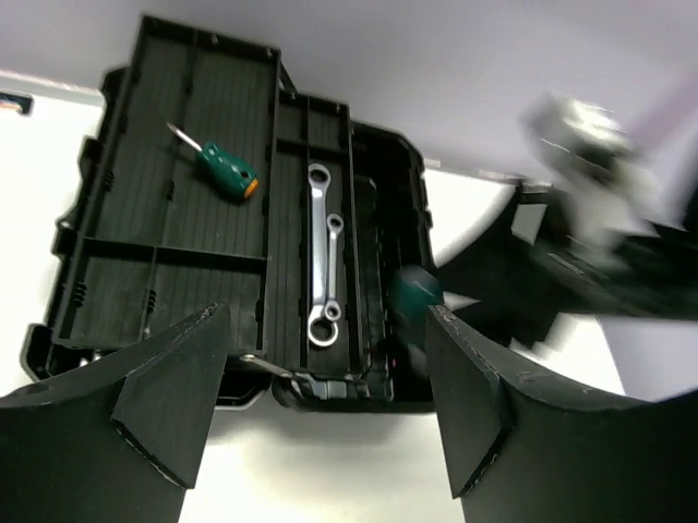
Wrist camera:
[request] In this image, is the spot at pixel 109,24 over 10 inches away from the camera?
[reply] yes
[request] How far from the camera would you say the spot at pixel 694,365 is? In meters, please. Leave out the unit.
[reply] 0.732
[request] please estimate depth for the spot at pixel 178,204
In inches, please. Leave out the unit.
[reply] 15.9
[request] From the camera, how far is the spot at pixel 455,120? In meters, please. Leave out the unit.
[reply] 0.759
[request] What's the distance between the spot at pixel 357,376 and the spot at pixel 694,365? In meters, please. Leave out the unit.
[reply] 0.669
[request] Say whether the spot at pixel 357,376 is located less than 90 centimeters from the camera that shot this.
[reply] yes
